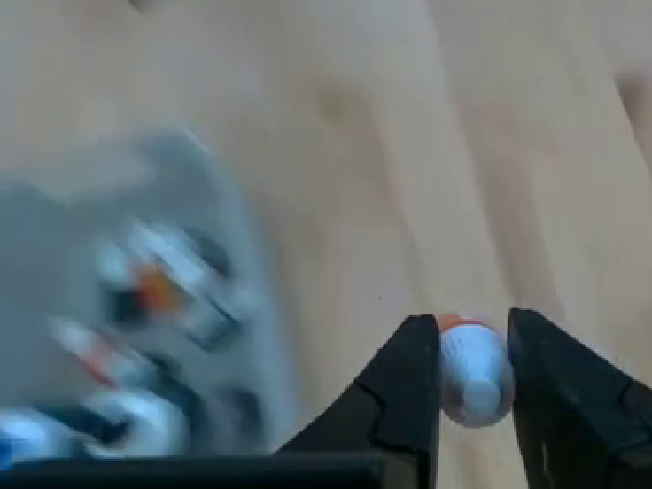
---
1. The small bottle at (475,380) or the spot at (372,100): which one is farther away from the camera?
the spot at (372,100)
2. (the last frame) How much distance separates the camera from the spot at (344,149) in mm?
337 millimetres
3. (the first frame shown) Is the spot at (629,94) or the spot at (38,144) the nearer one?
the spot at (629,94)
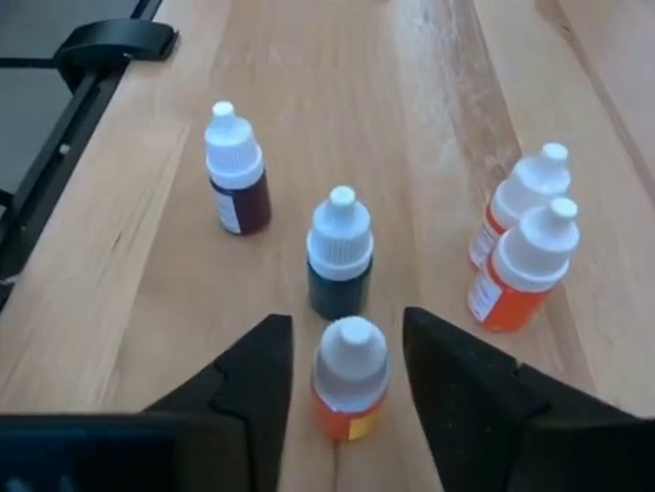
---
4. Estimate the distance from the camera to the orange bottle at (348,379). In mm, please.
92 millimetres
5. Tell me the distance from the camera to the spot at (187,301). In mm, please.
142 millimetres
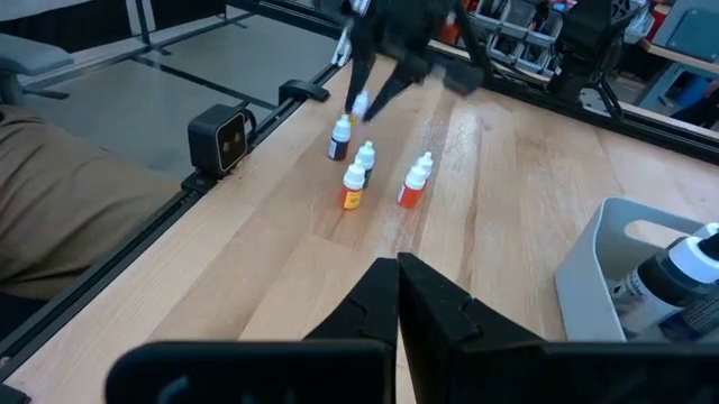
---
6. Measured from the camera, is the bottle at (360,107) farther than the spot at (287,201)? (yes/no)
yes
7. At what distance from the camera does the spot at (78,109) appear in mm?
1672 millimetres
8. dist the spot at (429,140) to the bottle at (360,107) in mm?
118 millimetres
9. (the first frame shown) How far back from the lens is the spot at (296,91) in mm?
352 millimetres
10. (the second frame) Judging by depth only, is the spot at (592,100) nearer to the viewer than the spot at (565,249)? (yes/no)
no
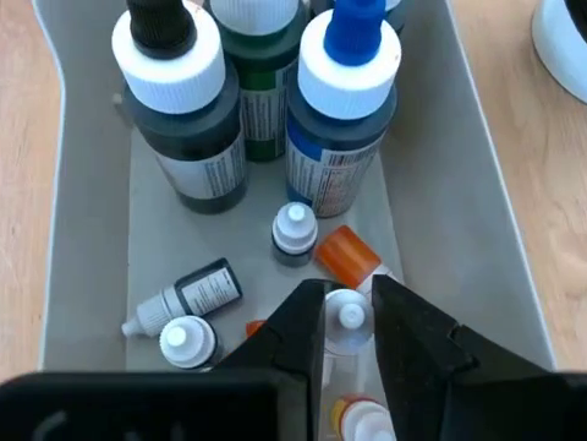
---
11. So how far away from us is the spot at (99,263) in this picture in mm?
155 millimetres
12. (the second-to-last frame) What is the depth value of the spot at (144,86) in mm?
1922 millimetres
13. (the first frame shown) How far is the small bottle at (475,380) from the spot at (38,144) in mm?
373 millimetres
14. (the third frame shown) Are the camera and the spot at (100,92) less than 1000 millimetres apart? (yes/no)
no
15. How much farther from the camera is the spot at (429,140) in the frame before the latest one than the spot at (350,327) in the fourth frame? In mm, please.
355 millimetres
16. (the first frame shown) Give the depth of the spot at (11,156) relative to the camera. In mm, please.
392 millimetres
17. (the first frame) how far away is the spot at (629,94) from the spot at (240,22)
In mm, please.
243 millimetres
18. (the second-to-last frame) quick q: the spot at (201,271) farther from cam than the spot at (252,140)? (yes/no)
no
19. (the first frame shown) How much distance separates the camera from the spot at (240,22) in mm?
373 millimetres
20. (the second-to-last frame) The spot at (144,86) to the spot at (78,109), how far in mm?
347 millimetres
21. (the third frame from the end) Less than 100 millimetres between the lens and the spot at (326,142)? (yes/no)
no
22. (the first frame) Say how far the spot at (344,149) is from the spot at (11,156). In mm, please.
214 millimetres
